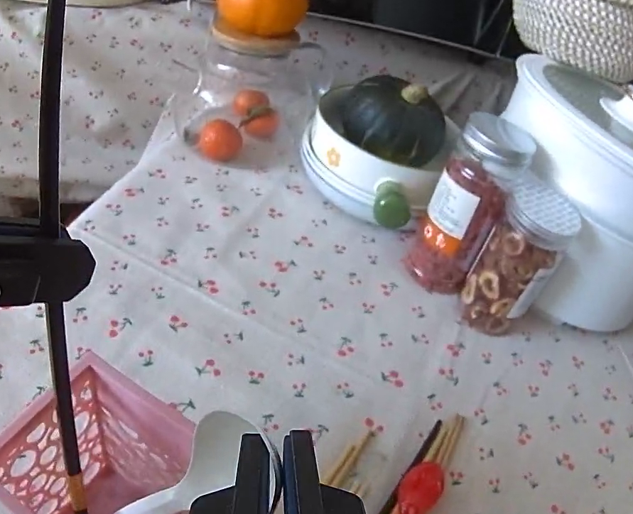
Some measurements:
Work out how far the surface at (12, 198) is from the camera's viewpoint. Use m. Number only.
0.619
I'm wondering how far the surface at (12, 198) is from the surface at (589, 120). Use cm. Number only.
67.2
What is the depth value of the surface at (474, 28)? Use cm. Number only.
58.7
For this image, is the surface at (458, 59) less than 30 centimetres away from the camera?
No.
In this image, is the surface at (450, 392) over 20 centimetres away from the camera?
Yes.
